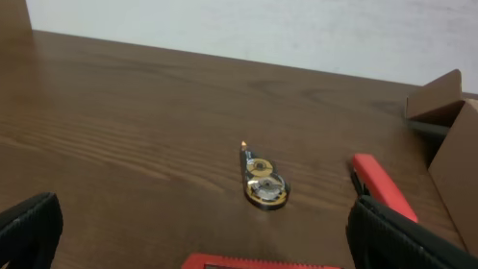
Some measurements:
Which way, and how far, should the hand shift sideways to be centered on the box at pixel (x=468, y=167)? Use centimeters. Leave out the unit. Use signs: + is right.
25.9
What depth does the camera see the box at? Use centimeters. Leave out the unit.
30.1
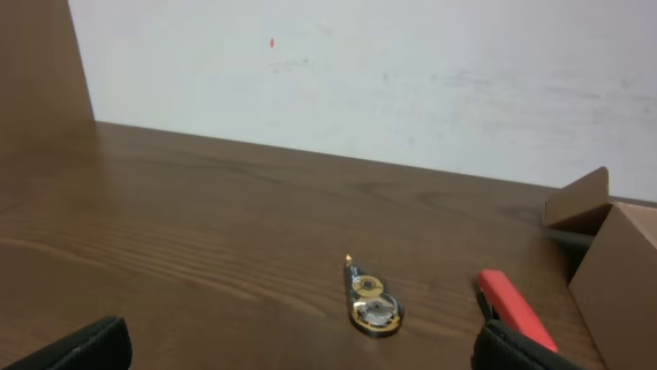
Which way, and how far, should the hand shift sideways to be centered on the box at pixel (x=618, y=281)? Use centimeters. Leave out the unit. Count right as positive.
26.0
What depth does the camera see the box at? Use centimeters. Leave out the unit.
30.2
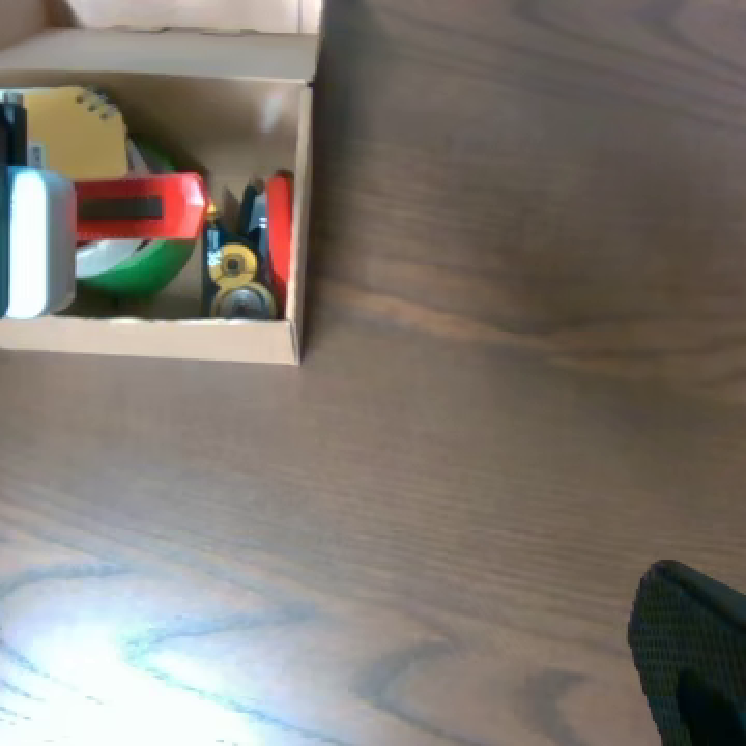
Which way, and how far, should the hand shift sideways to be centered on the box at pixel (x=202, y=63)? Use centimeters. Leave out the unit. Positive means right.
-6.4
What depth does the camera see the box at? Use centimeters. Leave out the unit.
38.5
